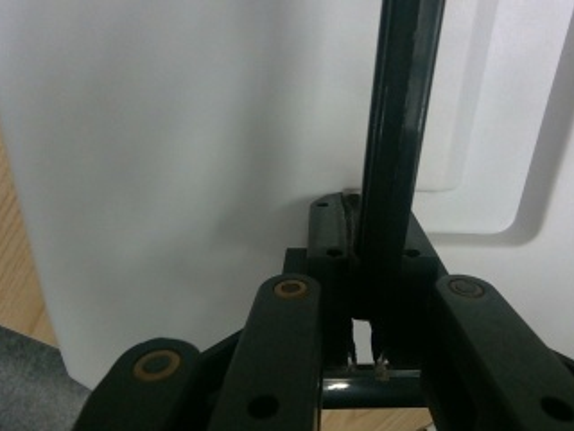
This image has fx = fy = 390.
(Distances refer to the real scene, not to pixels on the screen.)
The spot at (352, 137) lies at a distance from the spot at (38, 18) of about 6cm.
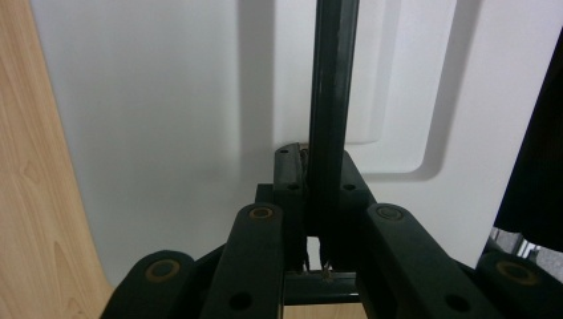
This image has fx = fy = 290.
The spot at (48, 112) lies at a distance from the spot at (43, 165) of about 5cm.
